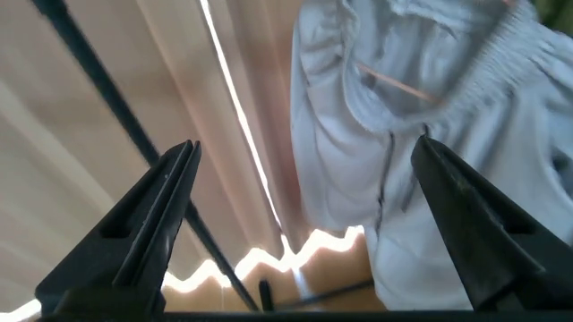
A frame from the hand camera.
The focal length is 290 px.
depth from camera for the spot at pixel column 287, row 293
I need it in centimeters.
103.8 centimeters

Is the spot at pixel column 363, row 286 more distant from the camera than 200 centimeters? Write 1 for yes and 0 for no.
0

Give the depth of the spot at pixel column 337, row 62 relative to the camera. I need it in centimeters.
37.7 centimeters

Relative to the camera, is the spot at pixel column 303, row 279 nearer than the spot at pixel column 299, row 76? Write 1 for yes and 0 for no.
0

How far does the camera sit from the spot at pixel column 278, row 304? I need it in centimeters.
102.2 centimeters

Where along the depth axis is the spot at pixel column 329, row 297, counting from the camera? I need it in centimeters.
101.1 centimeters

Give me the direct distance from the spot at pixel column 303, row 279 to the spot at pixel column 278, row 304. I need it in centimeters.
12.1 centimeters

